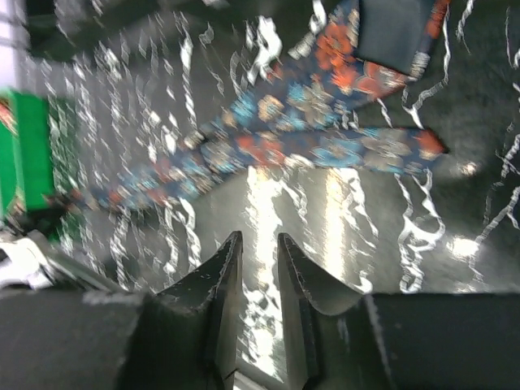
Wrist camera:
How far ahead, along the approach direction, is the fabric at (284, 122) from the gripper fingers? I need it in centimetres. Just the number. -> 16.2
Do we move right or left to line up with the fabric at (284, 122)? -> right
